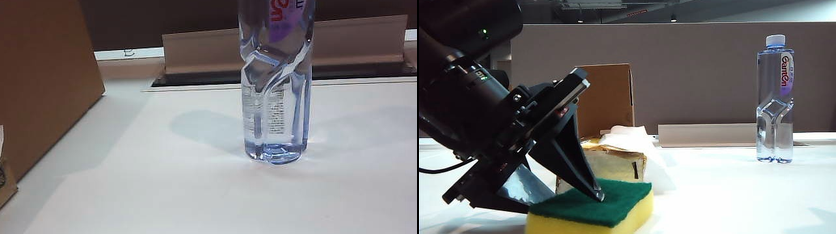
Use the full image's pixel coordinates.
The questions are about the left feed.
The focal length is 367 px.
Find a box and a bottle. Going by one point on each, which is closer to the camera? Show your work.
Box: pixel (19, 60), depth ≈ 38.7 cm
Bottle: pixel (274, 84), depth ≈ 32.1 cm
Depths: 32.1 < 38.7
Closer: bottle
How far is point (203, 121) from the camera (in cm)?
45.4
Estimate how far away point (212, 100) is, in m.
0.500
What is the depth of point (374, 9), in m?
0.559
